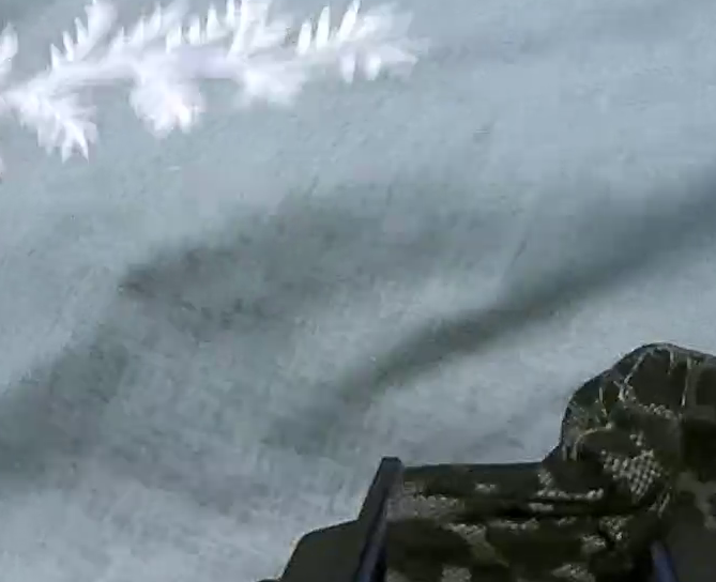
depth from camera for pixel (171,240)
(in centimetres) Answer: 15.8 cm
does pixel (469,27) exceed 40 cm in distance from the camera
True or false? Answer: false
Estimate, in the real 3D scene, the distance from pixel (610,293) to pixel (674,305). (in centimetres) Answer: 1.7 cm
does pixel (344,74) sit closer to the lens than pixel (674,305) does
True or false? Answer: false
